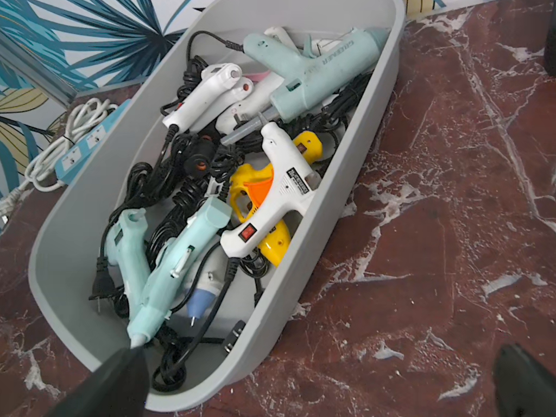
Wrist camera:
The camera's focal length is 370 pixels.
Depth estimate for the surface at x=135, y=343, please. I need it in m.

Approximately 0.361m

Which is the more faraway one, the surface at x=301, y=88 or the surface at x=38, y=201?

The surface at x=38, y=201

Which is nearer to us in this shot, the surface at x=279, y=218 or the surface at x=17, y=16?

The surface at x=279, y=218

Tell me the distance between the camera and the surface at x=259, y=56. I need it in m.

Approximately 0.456m

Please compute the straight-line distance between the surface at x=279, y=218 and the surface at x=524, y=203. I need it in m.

Approximately 0.230m

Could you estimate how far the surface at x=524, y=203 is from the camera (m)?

Approximately 0.319m

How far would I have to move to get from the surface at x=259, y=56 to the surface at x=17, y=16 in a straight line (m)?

Approximately 0.507m

